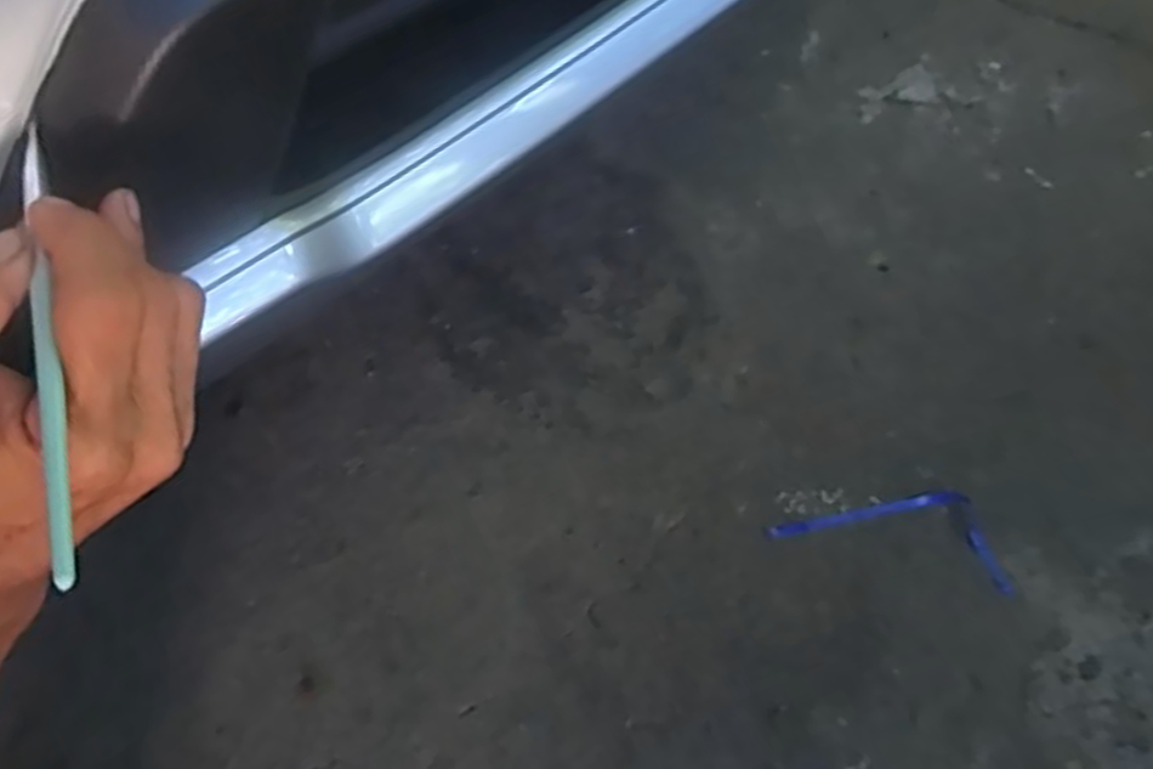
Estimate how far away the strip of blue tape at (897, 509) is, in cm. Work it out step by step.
Edges: (768, 530), (1013, 589)
Physical size: about 19.8 cm
Size in pixels = sqrt((1013 - 768)^2 + (589 - 530)^2) = 252 px
Focal length: about 900 px
Distance from the camera = focal length * physical size / size in pixels = 900 * 19.8 / 252 = 70.7 cm
